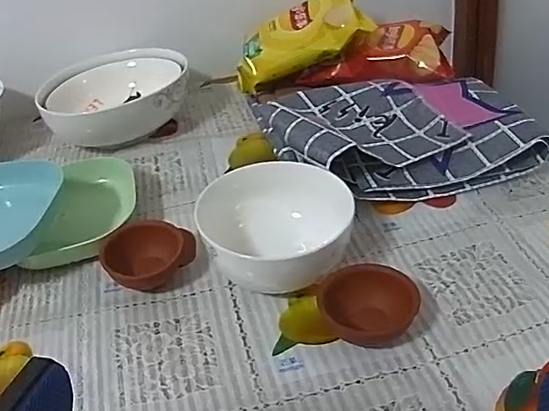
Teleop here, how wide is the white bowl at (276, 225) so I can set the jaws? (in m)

About 0.118 meters.

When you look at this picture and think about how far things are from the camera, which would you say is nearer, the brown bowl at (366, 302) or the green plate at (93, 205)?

The brown bowl, it seems.

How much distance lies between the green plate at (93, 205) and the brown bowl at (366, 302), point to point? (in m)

~0.299 meters

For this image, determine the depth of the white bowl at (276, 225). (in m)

Looks like 0.463 meters.

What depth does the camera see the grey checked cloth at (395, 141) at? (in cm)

The depth is 54.8 centimeters.

